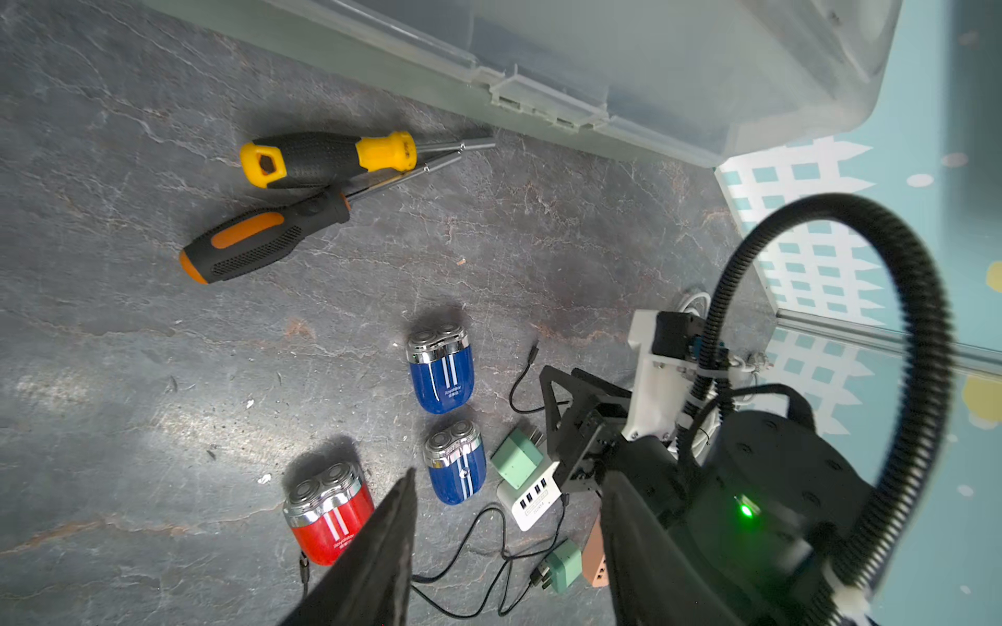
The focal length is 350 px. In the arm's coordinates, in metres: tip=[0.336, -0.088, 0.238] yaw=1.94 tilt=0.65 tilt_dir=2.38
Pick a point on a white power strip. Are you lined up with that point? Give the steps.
White power strip: at (526, 501)
Going straight down, the gripper lands at: (346, 322)
Error right in the picture ≈ 0.160 m
Error up in the picture ≈ -0.210 m
Picture right, in the arm's axes = (cos(yaw), sin(yaw)) = (cos(1.94), sin(1.94)) = (-0.361, 0.933)
Picture up, in the arm's axes = (-sin(yaw), cos(yaw)) = (-0.933, -0.361)
Move = error right · picture right + error up · picture up = 0.160 · (-0.361, 0.933) + (-0.210) · (-0.933, -0.361) = (0.138, 0.225) m
Goal = tip + move = (0.336, -0.088) + (0.138, 0.225) = (0.474, 0.137) m
Length of the move = √(0.138² + 0.225²) = 0.264 m
Lined up (within 0.02 m)? 0.264 ≥ 0.02, so no
